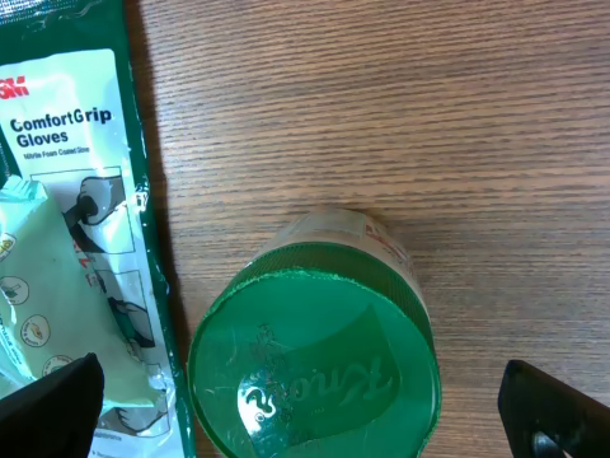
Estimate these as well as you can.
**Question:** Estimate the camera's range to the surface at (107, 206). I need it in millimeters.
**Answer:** 181

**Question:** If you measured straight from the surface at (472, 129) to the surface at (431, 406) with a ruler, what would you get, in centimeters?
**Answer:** 11.0

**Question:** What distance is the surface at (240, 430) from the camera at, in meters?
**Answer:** 0.107

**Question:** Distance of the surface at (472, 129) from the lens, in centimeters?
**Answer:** 16.2

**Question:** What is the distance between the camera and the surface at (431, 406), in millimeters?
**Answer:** 98

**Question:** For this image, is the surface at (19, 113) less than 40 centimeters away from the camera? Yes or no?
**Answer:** Yes.

